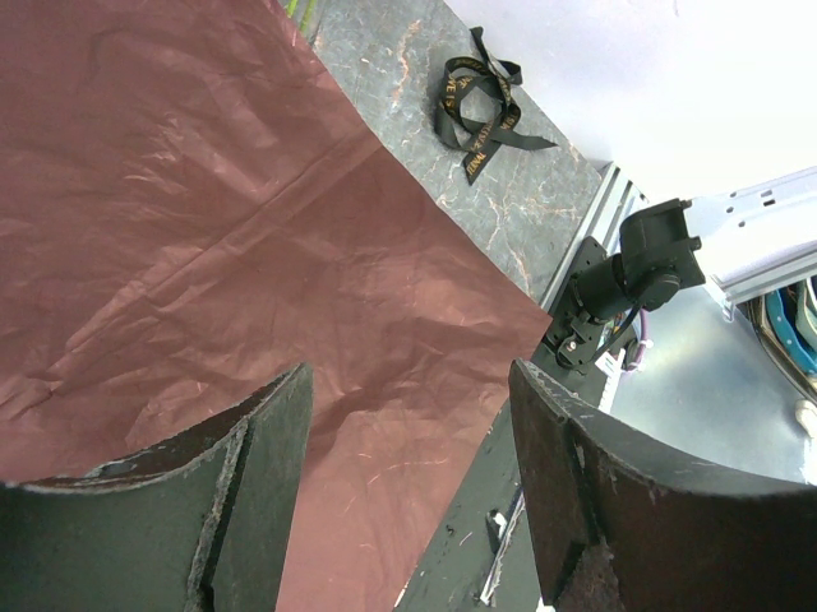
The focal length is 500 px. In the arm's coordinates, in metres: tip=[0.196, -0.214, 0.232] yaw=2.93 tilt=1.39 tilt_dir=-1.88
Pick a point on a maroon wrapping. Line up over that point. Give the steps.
Maroon wrapping: pixel (211, 228)
Going straight down, the gripper lands at: (240, 477)
Offset right in the image ~ -0.051 m
Offset up in the image ~ 0.175 m
Image right, in the arm's axes = (cos(yaw), sin(yaw)) = (cos(2.93), sin(2.93)) = (-0.978, 0.210)
Image up, in the arm's axes = (-sin(yaw), cos(yaw)) = (-0.210, -0.978)
Move = offset right * image right + offset up * image up = -0.051 * (-0.978, 0.210) + 0.175 * (-0.210, -0.978) = (0.013, -0.182) m
New position = tip + move = (0.196, -0.214) + (0.013, -0.182) = (0.209, -0.396) m
Distance to move = sqrt(0.013**2 + (-0.182)**2) = 0.182 m
Lined up before the move (within 0.02 m)? 0.182 >= 0.02, so no
